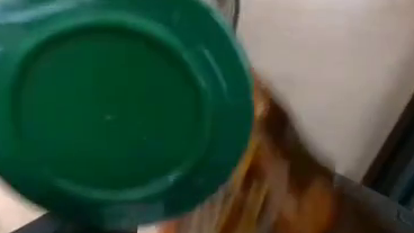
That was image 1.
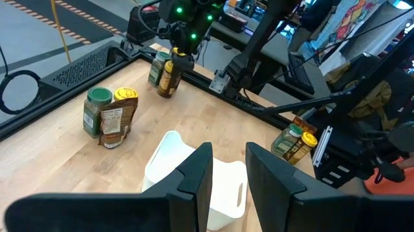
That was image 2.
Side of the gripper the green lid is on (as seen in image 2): left
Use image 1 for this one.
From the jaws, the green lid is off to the left as seen in the photo.
